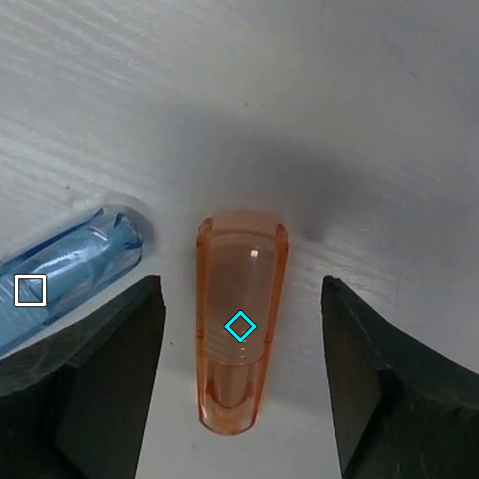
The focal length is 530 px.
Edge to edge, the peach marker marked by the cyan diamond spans 25 millimeters.
